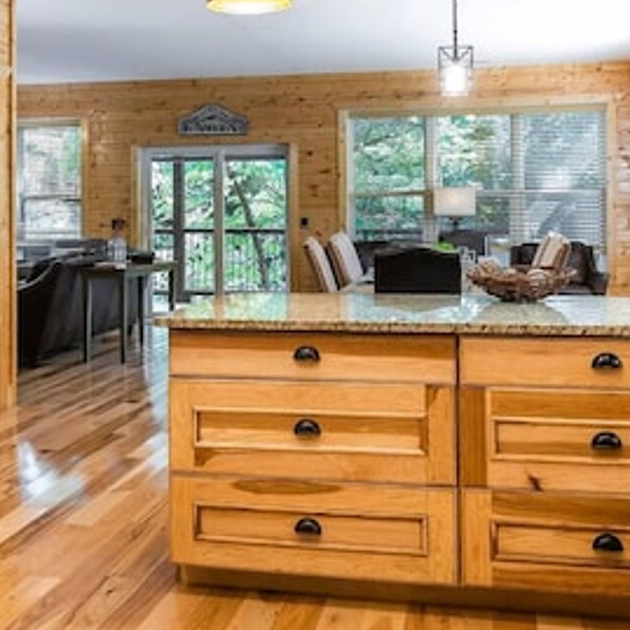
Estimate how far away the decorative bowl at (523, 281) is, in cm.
283.8
